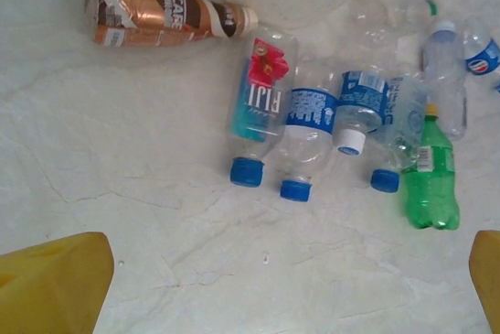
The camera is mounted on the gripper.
Reading the photo row by row from the bottom, which of the FIJI-labelled bottle at <259, 112> or the green bottle at <431, 203> would you reach first?
A. the FIJI-labelled bottle B. the green bottle
B
If a lidar swept both from the same distance, which of the FIJI-labelled bottle at <259, 112> or the blue cap at <247, 169> would it hit with more beams?
A. the FIJI-labelled bottle B. the blue cap
A
If the FIJI-labelled bottle at <259, 112> and the green bottle at <431, 203> were accidentally swapped, on which side of the FIJI-labelled bottle at <259, 112> would the green bottle at <431, 203> then be, right or left?
A. left B. right
A
Is a small cleared corner of the counter enough for the FIJI-labelled bottle at <259, 112> if it's enough for the blue cap at <247, 169>?
A. yes B. no
B
Which way would a fan aimed from the blue cap at <247, 169> at the brown bottle at <129, 11> push the air, right or left as seen by the camera?
A. right B. left
B
Held up as a printed transparency and seen from its reverse side, which side of the green bottle at <431, 203> would the FIJI-labelled bottle at <259, 112> be on, left or right?
A. left B. right
B
